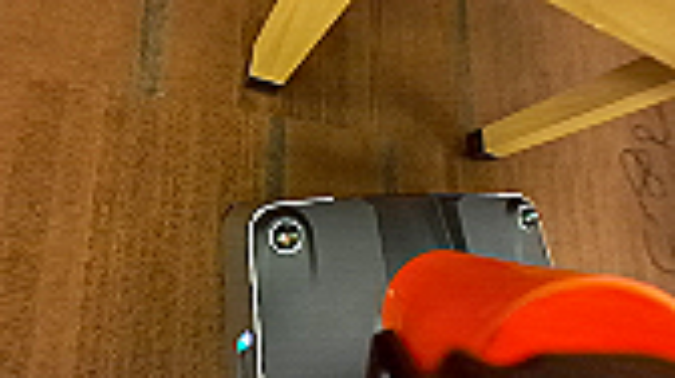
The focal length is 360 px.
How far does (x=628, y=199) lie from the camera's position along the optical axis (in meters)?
1.447

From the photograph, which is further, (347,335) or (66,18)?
(66,18)

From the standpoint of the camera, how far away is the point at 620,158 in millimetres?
1474

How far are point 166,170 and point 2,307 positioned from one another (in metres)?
0.365

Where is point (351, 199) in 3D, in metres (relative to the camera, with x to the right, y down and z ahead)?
(0.025, 0.017, 0.641)

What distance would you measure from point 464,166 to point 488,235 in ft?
1.431

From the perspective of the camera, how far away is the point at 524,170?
4.049ft

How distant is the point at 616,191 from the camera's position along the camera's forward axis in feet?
4.668

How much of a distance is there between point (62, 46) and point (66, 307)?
0.520 m

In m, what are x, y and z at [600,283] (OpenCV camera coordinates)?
(0.084, 0.030, 0.117)

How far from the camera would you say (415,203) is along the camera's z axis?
2.438ft

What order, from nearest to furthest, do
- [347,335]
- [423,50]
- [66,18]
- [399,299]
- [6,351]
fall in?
1. [399,299]
2. [347,335]
3. [6,351]
4. [66,18]
5. [423,50]

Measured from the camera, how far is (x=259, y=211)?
0.572 meters

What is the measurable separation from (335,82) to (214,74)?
0.313 m

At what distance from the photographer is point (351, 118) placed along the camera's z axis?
0.990 metres

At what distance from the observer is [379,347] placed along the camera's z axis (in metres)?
0.147
